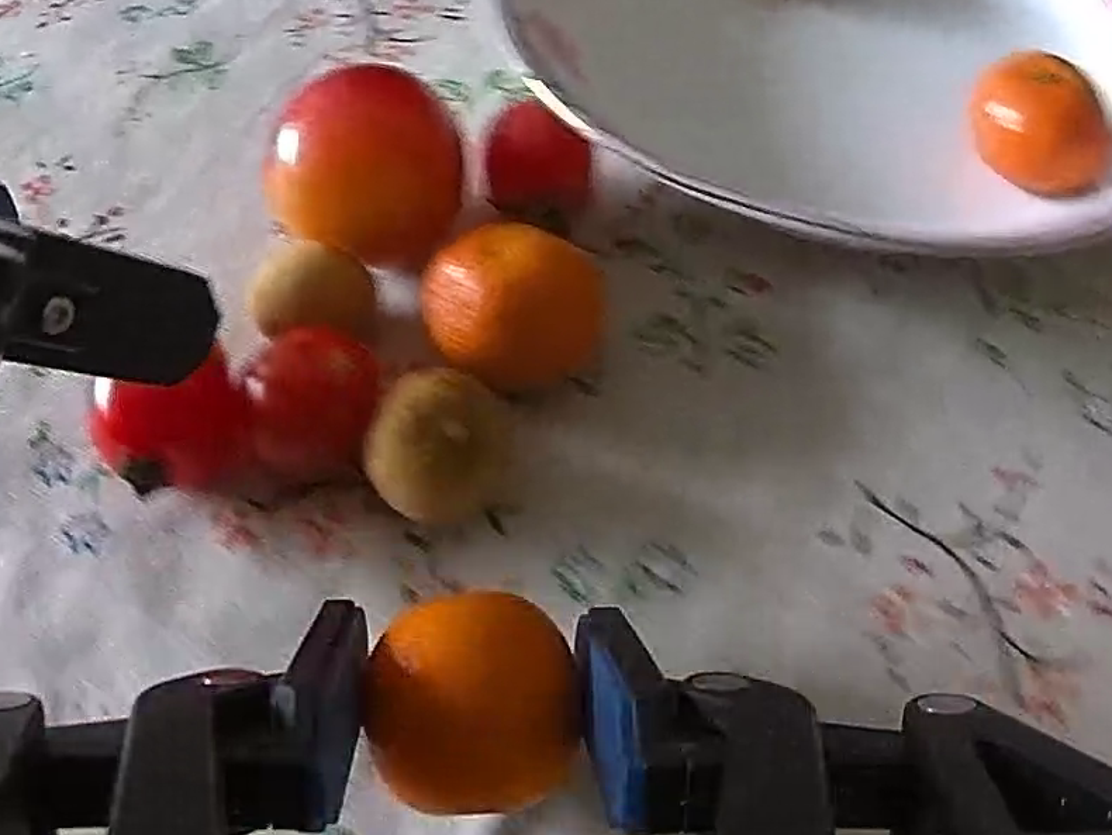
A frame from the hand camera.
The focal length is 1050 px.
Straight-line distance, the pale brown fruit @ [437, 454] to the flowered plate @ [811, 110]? They're about 128 millimeters apart.
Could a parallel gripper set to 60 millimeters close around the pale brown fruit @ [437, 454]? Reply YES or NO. YES
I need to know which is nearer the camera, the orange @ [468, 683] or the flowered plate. The orange is nearer the lens.
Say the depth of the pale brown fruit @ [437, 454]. About 178 millimeters from the camera.
